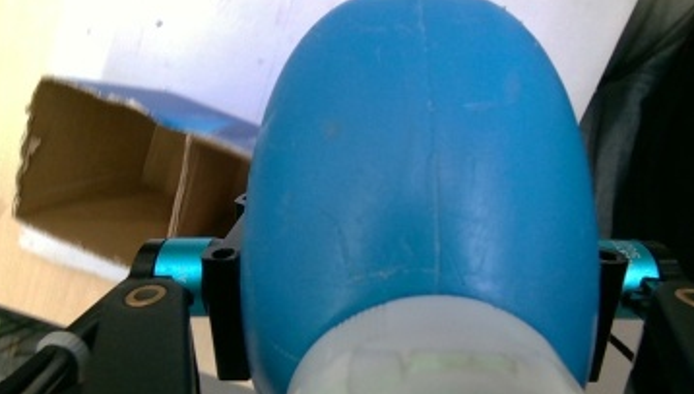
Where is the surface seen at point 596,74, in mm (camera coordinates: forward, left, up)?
(395, -237, 116)

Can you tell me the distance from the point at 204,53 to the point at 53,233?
0.706 ft

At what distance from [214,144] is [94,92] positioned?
82mm

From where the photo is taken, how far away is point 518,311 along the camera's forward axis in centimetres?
6.5

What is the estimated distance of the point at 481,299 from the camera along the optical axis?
6.5 centimetres

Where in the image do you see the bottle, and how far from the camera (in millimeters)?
(421, 169), 69 millimeters

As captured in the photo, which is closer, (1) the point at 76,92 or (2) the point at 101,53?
(1) the point at 76,92

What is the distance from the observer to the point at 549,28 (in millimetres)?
388

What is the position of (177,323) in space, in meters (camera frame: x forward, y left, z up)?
(0.067, 0.027, -0.020)

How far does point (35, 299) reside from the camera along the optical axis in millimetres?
488

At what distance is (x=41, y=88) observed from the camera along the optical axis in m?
0.26

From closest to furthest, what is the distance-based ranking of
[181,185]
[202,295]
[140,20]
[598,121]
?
[202,295] → [181,185] → [140,20] → [598,121]

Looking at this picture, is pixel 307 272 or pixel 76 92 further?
pixel 76 92

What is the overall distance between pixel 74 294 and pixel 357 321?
0.53 metres

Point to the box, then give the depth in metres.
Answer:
(121, 179), 0.389 metres

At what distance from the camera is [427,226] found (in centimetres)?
6.7

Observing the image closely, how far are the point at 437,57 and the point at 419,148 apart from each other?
0.02 meters

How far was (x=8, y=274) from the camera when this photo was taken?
482 mm

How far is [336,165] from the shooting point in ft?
0.24
